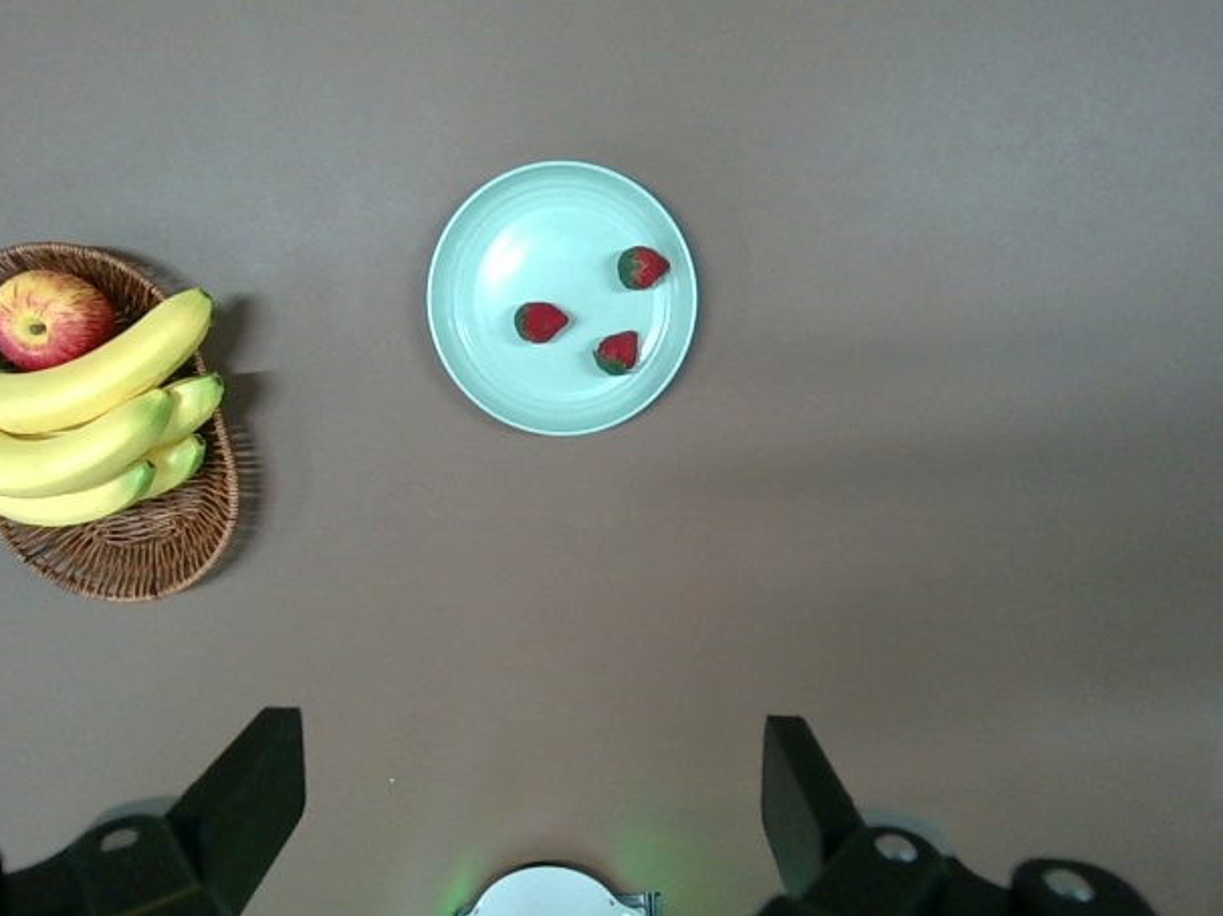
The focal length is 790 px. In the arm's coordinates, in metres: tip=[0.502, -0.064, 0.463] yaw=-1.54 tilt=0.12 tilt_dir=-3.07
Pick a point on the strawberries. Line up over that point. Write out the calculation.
Strawberries: pixel (541, 321)
Spot straight below the gripper: (567, 427)
Error right in the image ≈ -0.016 m
Error up in the image ≈ 0.082 m
Image right, in the arm's axes = (cos(yaw), sin(yaw)) = (cos(-1.54), sin(-1.54)) = (0.031, -1.000)
Image up, in the arm's axes = (-sin(yaw), cos(yaw)) = (1.000, 0.031)
Move = error right · image right + error up · image up = -0.016 · (0.031, -1.000) + 0.082 · (1.000, 0.031) = (0.082, 0.019) m
New position = tip + move = (0.502, -0.064) + (0.082, 0.019) = (0.584, -0.045) m
Length of the move = √(0.082² + 0.019²) = 0.084 m
Lined up before moving (within 0.02 m)? 0.084 ≥ 0.02, so no
